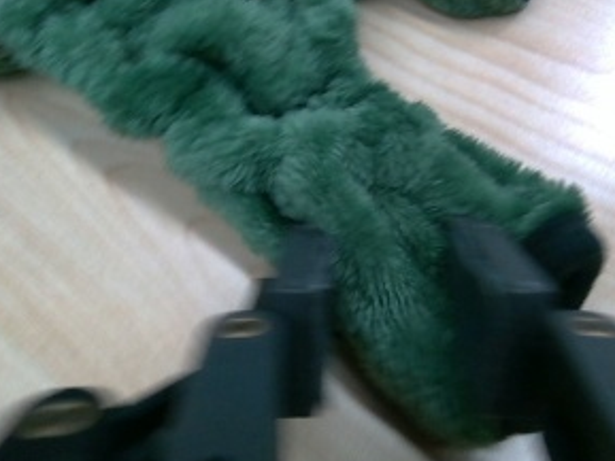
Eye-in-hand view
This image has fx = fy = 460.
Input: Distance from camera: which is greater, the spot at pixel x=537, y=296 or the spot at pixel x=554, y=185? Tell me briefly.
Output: The spot at pixel x=554, y=185 is farther.
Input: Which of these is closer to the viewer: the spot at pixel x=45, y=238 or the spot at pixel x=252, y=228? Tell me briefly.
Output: The spot at pixel x=252, y=228 is nearer.
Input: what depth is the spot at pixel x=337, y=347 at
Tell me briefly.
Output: It's about 0.090 m away.
